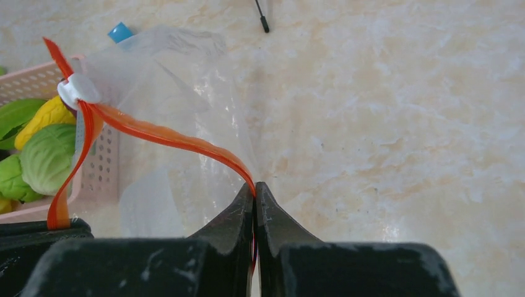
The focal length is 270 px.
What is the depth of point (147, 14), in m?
0.47
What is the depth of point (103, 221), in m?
0.38
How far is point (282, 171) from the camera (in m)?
0.35
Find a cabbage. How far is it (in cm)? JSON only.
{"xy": [48, 151], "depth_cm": 32.0}
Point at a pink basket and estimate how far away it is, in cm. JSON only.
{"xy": [31, 83], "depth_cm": 39.7}
